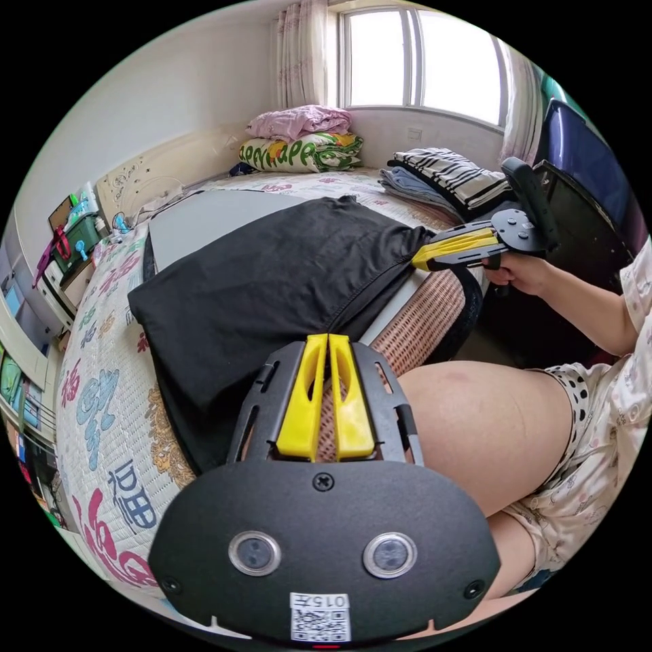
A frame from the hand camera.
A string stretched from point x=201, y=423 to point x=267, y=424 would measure 15.0 cm.
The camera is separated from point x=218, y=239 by 34.9 cm.
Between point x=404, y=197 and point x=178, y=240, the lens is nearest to point x=178, y=240.
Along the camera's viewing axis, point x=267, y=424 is 6.7 cm out.
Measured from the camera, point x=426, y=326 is 25.4 cm away.
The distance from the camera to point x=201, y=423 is 15.6 cm.
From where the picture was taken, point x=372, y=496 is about 4.1 cm away.
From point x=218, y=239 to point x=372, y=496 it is 47.0 cm.
